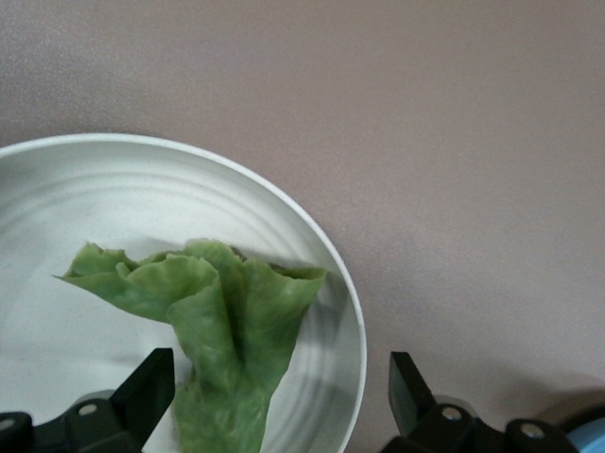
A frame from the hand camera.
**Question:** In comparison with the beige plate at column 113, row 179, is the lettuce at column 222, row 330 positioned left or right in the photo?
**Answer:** Right

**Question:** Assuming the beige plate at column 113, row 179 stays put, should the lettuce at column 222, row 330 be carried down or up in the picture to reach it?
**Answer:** Up

